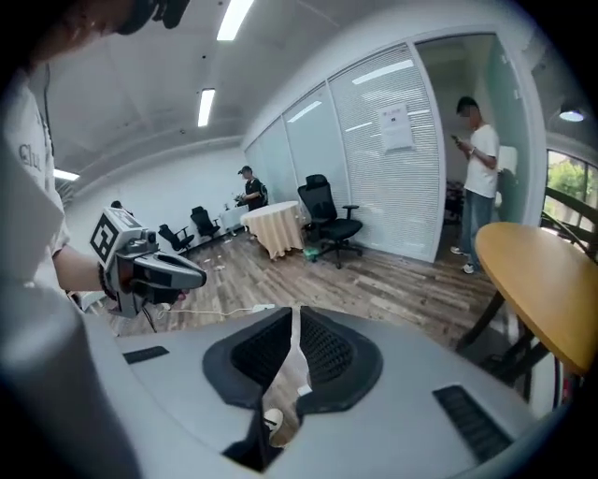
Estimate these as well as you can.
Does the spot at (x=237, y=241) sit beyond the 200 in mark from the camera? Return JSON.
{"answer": false}
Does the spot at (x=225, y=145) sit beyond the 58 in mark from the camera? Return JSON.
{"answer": true}
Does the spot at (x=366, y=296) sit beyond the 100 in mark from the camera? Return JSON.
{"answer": false}
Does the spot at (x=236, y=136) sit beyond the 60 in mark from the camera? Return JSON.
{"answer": true}
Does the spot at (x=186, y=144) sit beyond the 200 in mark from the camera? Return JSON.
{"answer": false}
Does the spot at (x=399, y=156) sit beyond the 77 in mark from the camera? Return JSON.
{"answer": false}
